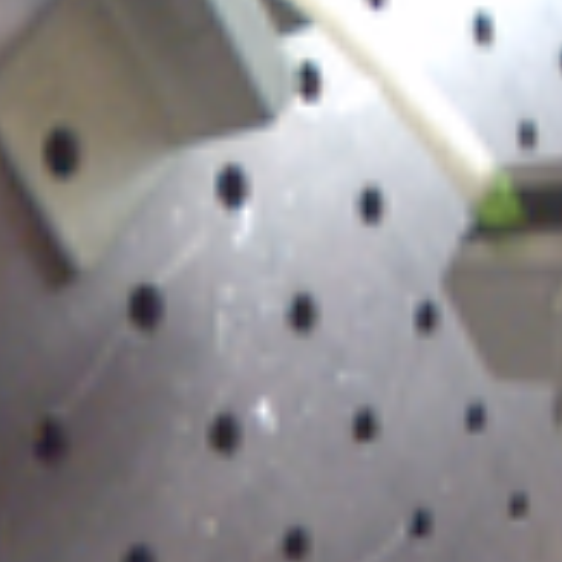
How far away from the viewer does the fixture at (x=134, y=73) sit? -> 15.3 cm
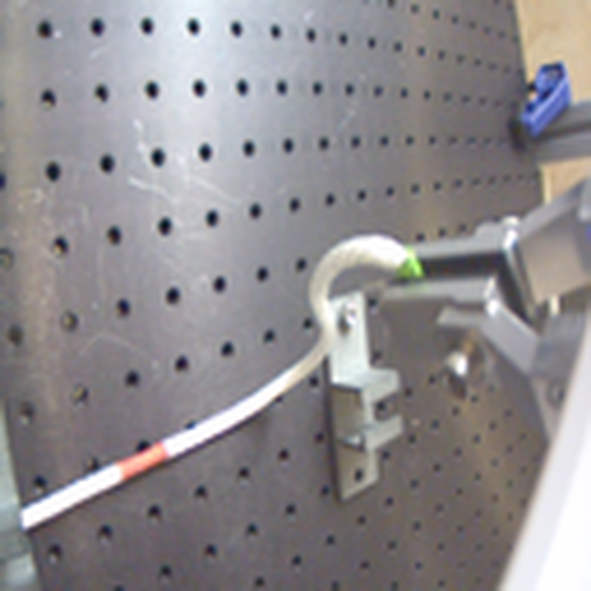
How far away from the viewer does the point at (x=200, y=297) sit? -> 22.8 cm
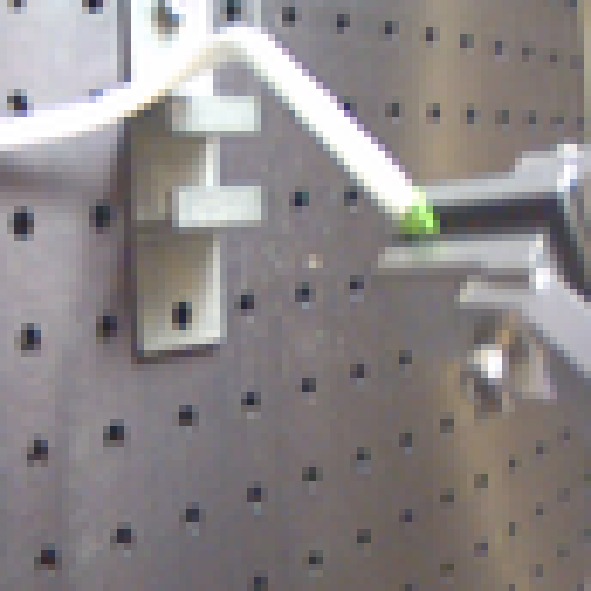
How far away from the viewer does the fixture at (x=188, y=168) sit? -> 21.8 cm
